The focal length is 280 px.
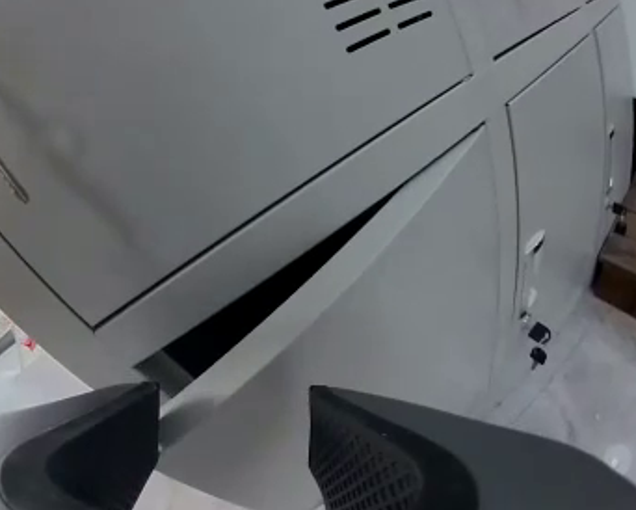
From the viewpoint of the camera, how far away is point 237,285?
0.134 metres

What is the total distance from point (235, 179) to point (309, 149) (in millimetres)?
37

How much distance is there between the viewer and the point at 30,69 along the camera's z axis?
5.7 cm

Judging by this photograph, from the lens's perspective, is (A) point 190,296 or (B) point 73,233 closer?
(B) point 73,233

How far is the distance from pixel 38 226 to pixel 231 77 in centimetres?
10.3

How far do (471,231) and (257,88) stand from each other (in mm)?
175

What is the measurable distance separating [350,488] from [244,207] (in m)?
0.112

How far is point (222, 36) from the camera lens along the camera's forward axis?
0.089m

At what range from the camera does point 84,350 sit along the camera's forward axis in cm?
10.6

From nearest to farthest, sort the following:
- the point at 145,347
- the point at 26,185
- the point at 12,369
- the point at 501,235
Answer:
the point at 26,185, the point at 145,347, the point at 501,235, the point at 12,369

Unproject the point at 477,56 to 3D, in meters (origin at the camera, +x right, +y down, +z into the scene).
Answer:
(0.109, -0.123, 0.156)

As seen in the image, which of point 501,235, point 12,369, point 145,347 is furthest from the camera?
point 12,369

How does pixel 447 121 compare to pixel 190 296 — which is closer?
pixel 190 296

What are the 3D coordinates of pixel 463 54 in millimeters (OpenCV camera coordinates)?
(96, -119, 151)

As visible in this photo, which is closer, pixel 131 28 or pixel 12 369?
pixel 131 28

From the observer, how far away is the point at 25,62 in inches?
2.14

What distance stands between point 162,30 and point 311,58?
0.064 metres

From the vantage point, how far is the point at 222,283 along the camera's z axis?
13.0 centimetres

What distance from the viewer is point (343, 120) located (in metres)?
0.129

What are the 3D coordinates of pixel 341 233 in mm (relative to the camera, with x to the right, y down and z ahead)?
(13, -12, 159)

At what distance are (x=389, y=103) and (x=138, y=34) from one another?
0.120 metres

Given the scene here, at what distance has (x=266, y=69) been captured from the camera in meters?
0.103

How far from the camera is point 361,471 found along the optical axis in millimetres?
70
